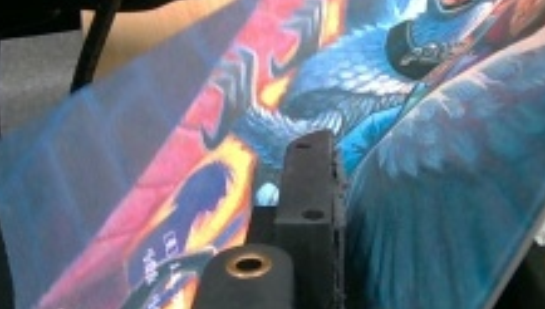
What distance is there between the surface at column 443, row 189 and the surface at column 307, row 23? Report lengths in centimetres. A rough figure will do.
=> 10 centimetres
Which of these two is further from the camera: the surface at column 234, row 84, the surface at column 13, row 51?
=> Looks like the surface at column 13, row 51.
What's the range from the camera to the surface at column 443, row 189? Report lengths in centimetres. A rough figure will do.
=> It's 8 centimetres away.
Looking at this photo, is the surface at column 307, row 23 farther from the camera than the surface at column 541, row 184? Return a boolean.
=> true
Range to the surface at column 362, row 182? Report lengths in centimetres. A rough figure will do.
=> Estimated at 12 centimetres.
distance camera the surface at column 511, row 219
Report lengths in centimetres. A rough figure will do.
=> Roughly 7 centimetres from the viewpoint.
